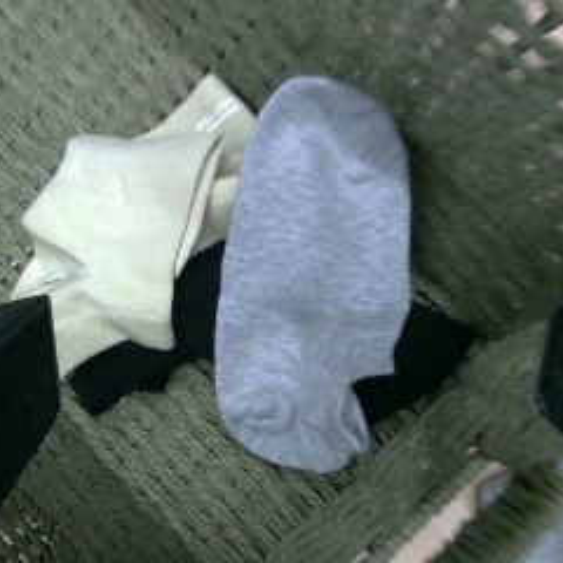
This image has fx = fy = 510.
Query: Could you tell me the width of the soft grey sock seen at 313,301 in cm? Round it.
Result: The real-world width of the soft grey sock seen at 313,301 is close to 7 cm.
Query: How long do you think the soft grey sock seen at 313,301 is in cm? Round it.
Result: The length of the soft grey sock seen at 313,301 is about 15 cm.
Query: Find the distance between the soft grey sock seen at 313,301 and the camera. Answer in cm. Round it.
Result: The soft grey sock seen at 313,301 has a depth from the camera of 20 cm.
